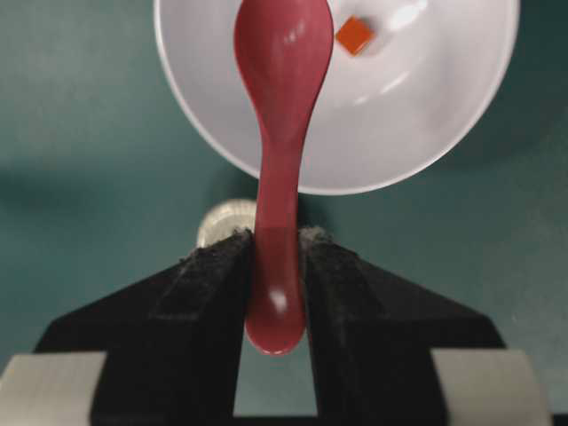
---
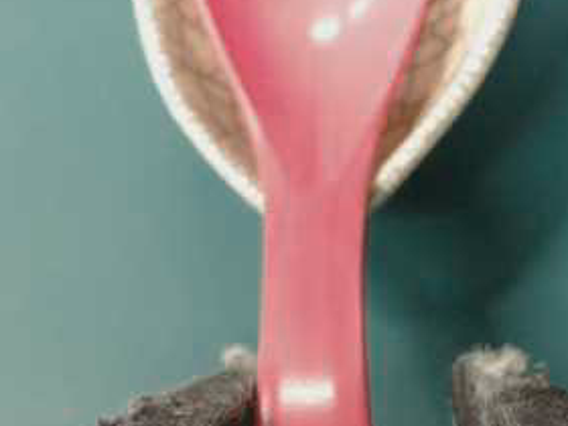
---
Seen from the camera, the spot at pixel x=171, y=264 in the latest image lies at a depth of 8.5 inches.
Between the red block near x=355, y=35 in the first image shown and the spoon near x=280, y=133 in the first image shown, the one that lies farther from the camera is the red block.
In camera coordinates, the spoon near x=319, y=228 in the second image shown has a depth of 6.8 inches.
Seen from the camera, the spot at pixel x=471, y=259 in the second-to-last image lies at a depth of 12.6 inches.
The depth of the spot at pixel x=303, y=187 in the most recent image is 7.0 inches.
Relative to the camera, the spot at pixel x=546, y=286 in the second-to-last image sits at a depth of 12.4 inches.
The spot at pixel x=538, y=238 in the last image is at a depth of 8.0 inches.
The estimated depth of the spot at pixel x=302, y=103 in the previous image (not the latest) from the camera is 6.9 inches.
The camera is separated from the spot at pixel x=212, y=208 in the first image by 13.9 inches.
